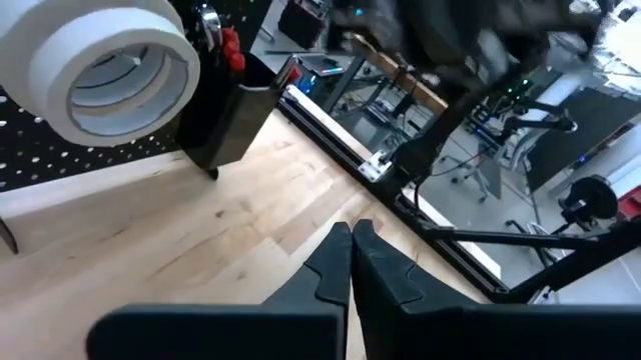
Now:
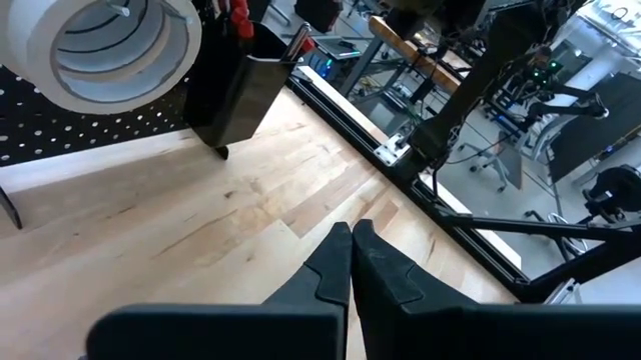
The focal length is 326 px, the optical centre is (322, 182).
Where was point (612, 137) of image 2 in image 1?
[584, 147]
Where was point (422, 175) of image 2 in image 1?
[404, 190]
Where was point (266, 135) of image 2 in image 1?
[255, 155]
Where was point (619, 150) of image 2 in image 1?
[590, 160]
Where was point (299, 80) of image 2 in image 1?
[286, 100]
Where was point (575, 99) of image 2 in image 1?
[546, 114]
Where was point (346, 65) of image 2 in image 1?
[329, 81]
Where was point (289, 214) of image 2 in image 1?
[279, 231]
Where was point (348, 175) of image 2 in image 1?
[333, 191]
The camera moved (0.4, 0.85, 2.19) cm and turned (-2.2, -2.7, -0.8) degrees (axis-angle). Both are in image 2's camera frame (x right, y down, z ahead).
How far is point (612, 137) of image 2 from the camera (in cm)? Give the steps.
Same point in image 1: (584, 147)
Lens distortion: small
Corrected for the turn = (584, 147) rotated by (2.2, 2.7, 0.8) degrees = (612, 137)
Disparity in x = 612 - 612 = 0 px, too small to triangulate
Depth by eye ≈ 428.9 cm
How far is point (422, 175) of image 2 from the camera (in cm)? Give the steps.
Same point in image 1: (404, 190)
Lens distortion: small
Corrected for the turn = (404, 190) rotated by (2.2, 2.7, 0.8) degrees = (420, 179)
Disparity in y = 179 - 175 = 4 px, too small to triangulate
Depth by eye ≈ 78.9 cm
